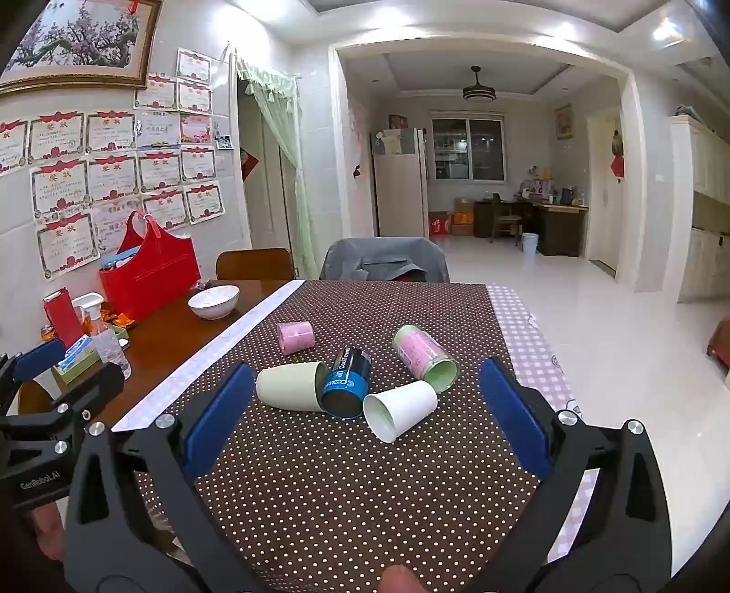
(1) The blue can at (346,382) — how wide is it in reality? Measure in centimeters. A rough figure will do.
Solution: About 6 centimeters.
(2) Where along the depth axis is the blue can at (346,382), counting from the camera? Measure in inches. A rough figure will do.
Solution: The blue can at (346,382) sits about 15 inches away.
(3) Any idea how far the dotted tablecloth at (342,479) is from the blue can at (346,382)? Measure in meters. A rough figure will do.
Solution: About 0.14 meters apart.
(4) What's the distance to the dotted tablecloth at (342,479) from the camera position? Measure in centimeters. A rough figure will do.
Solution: 29 centimeters or so.
